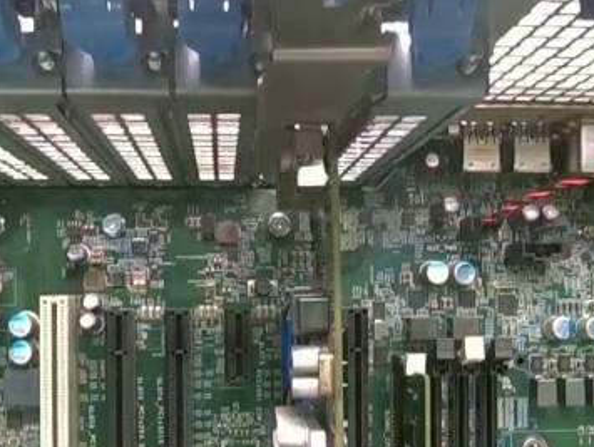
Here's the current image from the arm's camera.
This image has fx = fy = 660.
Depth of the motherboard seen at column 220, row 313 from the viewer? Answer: 23.1 centimetres
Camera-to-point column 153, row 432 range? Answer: 22.4 centimetres
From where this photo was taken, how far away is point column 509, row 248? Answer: 24.3 centimetres
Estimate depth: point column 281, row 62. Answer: 12.0 centimetres
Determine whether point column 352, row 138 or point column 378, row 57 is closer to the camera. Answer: Point column 378, row 57
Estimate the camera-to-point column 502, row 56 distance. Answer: 17.2 centimetres
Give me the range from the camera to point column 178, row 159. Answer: 19.1 centimetres
